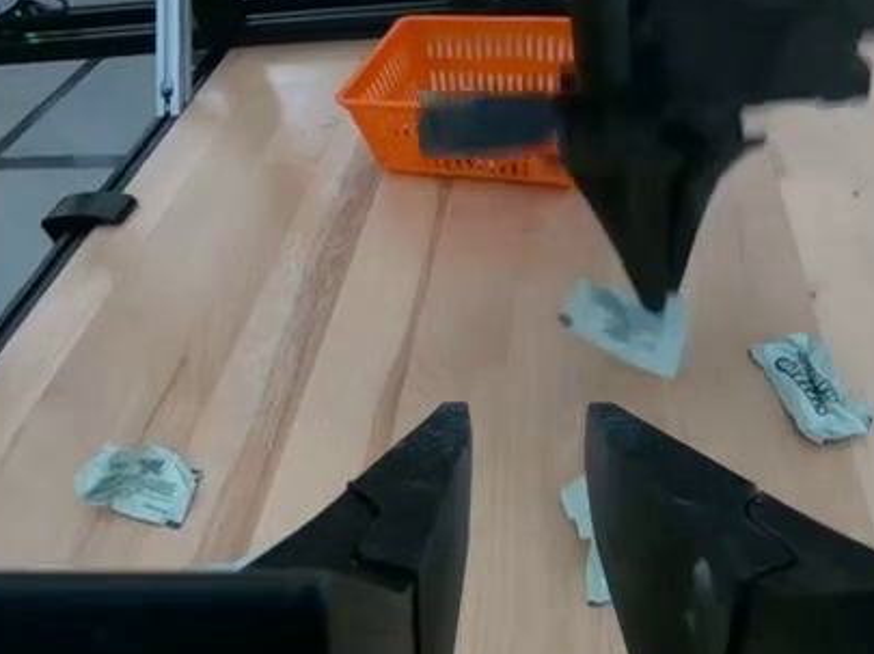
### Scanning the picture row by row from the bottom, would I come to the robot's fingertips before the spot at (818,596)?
No

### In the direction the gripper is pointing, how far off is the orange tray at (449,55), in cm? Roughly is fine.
41 cm

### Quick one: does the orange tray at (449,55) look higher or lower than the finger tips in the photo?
Higher

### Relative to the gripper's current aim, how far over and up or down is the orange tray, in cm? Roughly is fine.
Left by 2 cm, up by 5 cm

